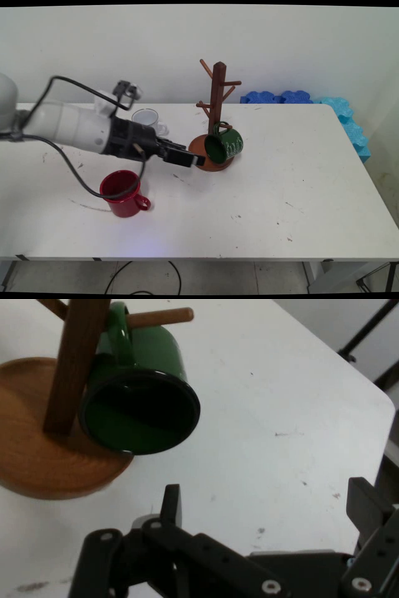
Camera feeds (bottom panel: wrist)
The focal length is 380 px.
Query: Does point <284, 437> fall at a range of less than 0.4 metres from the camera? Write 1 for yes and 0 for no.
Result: 0
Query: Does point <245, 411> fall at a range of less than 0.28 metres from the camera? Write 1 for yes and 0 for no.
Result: 0
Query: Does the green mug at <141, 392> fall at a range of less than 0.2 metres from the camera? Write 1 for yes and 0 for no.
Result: 0
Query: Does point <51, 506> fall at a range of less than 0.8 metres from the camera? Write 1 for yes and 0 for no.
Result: 1
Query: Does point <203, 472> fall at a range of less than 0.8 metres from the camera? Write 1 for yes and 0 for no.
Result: 1
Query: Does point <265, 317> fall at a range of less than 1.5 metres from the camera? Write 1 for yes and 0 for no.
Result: 1
